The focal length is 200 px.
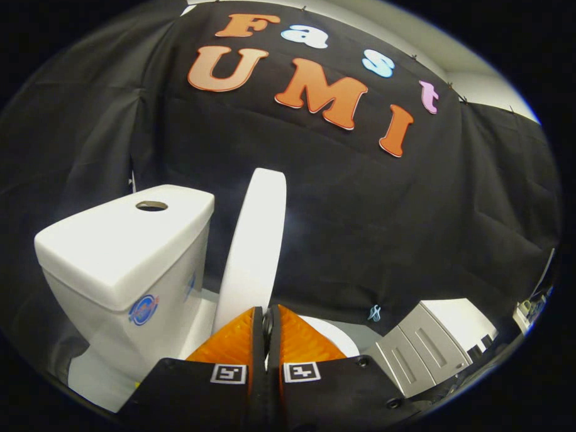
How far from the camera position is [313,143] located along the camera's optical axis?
901 mm

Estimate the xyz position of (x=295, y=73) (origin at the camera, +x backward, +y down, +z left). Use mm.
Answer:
(-738, -796, -63)

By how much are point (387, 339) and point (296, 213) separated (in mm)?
870

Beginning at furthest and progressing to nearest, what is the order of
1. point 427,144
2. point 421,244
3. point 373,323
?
point 373,323
point 421,244
point 427,144

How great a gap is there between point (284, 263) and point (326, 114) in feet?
3.142

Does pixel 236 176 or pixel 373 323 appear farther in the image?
pixel 373 323

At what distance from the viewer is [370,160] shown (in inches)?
37.47

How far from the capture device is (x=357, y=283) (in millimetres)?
1268

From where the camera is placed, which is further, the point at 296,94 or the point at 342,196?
the point at 342,196

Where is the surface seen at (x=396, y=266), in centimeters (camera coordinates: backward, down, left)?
(-122.8, 38.9, -76.9)

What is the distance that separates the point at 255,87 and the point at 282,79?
0.135 metres

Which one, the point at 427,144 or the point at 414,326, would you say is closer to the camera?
the point at 414,326

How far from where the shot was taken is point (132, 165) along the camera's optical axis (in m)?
0.808

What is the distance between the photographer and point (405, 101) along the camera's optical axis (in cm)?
82.2

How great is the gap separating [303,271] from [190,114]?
119.3cm

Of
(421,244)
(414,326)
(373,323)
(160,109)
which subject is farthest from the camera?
(373,323)

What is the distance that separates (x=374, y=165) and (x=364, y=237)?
0.469 metres

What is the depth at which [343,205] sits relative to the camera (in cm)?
104.0

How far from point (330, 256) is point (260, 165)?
71.1 centimetres

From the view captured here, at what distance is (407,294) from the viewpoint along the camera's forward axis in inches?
53.06

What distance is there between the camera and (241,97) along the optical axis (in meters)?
0.776

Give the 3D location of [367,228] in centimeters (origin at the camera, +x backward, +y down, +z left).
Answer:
(-110.3, 7.9, -46.0)

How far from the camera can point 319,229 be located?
1.085m
